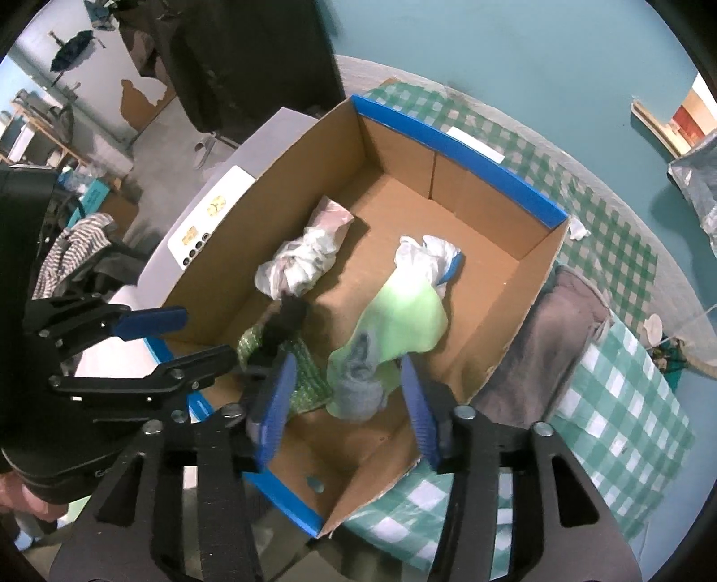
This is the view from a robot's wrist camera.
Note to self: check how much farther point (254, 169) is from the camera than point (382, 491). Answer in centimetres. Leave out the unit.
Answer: 21.9
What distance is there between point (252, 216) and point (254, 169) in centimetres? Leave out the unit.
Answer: 16.8
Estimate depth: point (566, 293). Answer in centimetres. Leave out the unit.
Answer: 19.8
